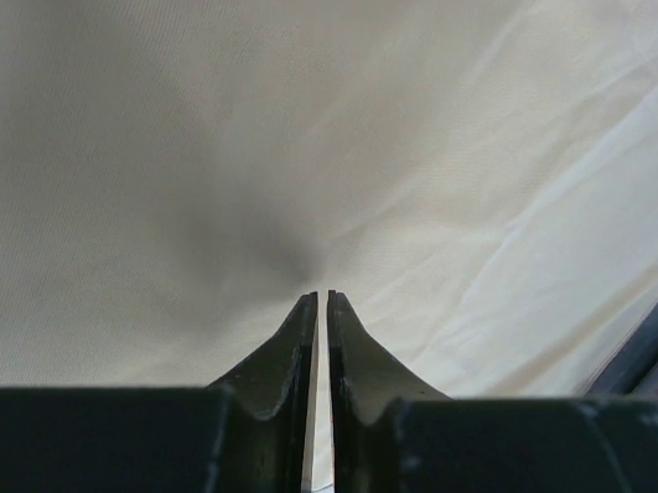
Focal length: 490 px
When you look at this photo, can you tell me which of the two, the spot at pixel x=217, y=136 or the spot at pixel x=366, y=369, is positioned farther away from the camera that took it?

The spot at pixel x=217, y=136.

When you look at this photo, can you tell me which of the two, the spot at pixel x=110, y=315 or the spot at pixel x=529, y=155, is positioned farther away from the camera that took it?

The spot at pixel x=529, y=155.

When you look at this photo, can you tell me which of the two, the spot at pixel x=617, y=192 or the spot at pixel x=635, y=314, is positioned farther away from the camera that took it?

The spot at pixel x=635, y=314.

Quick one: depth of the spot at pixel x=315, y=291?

About 6.4 in.

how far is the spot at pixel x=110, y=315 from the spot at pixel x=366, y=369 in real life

About 2.9 in.

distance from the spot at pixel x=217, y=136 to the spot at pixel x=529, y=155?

About 4.8 in.

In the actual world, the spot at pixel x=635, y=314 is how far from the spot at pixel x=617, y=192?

About 6.8 in.

